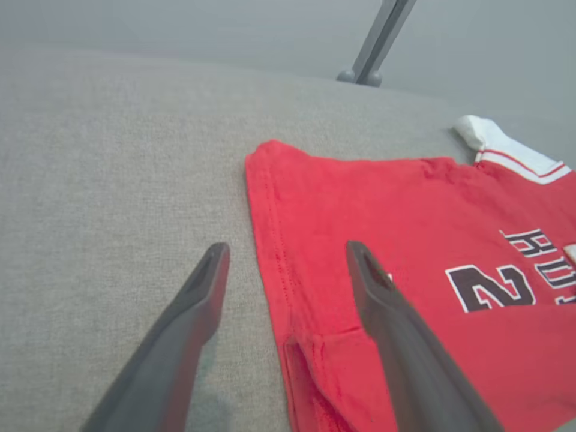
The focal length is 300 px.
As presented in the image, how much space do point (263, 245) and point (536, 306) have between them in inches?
8.68

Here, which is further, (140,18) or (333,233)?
(140,18)

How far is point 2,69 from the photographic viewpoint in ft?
0.78

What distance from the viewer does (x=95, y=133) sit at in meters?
0.22

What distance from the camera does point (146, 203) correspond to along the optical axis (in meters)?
0.20

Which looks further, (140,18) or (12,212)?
(140,18)

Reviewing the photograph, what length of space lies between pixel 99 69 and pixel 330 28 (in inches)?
17.73

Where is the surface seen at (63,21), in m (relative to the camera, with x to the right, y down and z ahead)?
(-0.347, -0.301, 0.440)

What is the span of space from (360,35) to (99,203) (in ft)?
1.95

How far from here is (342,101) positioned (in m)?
0.33

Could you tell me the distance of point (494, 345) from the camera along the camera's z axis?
0.20 metres

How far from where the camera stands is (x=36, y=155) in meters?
0.20

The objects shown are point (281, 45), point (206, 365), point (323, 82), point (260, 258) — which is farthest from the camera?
point (281, 45)

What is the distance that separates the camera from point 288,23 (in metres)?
0.53

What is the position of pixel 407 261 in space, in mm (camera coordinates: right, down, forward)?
(88, 34, 218)

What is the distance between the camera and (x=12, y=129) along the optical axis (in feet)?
0.67

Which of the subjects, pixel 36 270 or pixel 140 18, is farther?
pixel 140 18

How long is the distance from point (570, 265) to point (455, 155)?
0.488 feet

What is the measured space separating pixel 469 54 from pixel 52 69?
798 mm

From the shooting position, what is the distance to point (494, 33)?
62.9 centimetres

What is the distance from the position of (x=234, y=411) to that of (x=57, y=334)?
97 mm

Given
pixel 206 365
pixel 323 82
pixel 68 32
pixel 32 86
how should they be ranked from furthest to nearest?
pixel 68 32 → pixel 323 82 → pixel 32 86 → pixel 206 365

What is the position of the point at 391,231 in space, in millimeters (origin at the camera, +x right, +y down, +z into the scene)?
(80, 12, 229)
